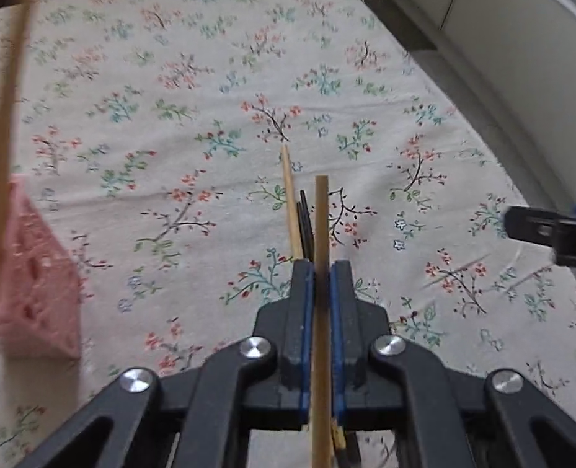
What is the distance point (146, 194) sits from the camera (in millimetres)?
276

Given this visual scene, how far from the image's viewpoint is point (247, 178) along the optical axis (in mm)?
294

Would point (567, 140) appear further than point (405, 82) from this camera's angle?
Yes

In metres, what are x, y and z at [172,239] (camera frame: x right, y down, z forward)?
(-0.081, 0.005, 0.262)

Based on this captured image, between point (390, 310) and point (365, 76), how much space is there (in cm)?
24.7

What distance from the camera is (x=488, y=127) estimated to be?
0.78m

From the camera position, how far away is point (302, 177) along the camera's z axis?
0.982ft

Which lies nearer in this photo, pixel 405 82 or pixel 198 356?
pixel 198 356

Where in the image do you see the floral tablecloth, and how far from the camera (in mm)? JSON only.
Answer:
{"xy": [212, 83], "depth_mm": 339}

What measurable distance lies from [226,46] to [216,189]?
0.604 feet

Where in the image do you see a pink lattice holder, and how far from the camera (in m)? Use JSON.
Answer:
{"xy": [22, 282], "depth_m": 0.149}

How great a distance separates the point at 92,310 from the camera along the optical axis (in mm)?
230

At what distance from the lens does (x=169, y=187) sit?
282mm

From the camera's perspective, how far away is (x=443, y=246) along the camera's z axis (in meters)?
0.28

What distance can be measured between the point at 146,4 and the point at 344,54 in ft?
0.85

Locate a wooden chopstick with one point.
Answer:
(320, 381)

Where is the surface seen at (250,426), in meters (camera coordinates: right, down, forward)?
(-0.009, 0.043, 0.078)

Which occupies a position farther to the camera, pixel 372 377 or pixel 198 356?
pixel 198 356

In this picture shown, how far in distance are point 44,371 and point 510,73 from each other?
89.6 centimetres

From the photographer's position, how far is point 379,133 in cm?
33.1
